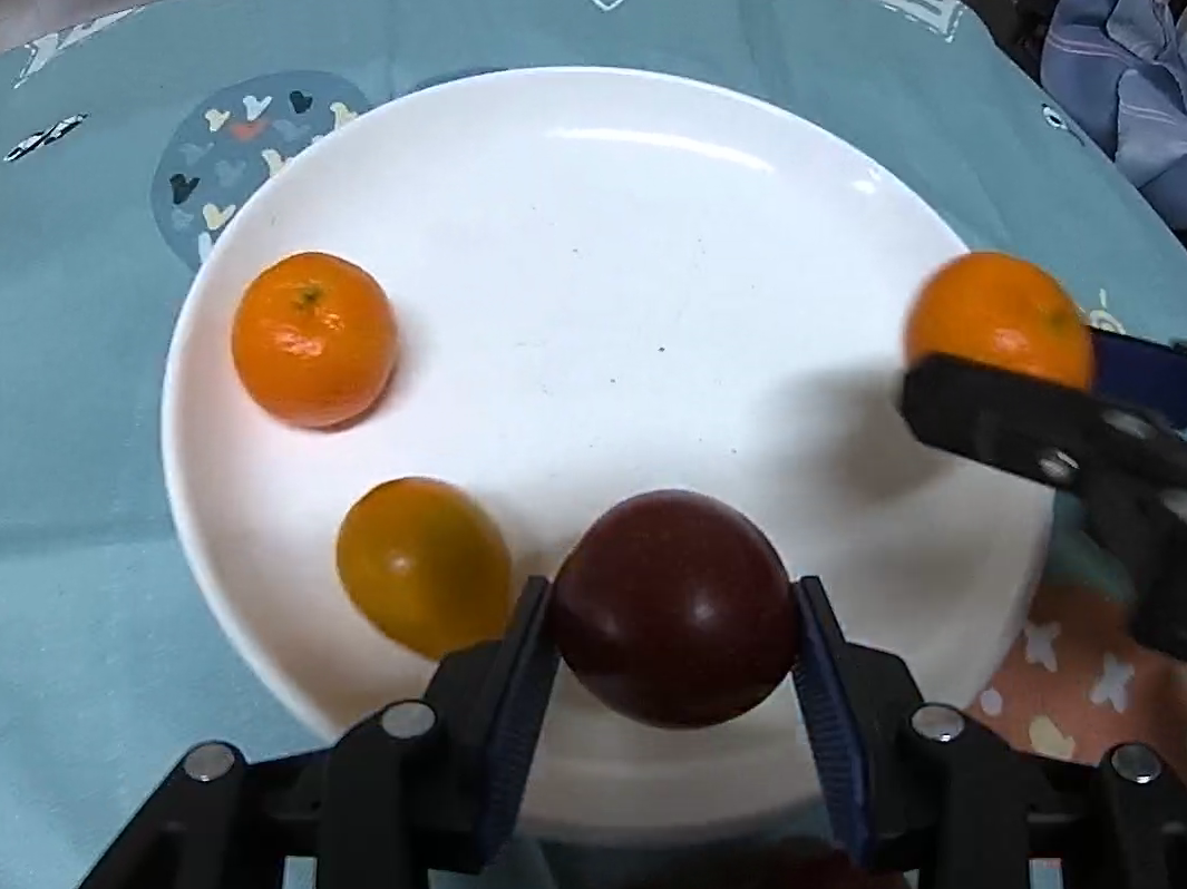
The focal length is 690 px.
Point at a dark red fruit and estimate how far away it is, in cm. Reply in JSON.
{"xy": [674, 608], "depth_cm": 10.0}
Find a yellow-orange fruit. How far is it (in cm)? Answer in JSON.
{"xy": [424, 560], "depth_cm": 12.7}
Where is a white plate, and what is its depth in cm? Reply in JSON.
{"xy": [895, 213], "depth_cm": 23.6}
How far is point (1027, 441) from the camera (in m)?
0.102
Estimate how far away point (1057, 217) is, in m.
0.298
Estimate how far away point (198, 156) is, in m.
0.209
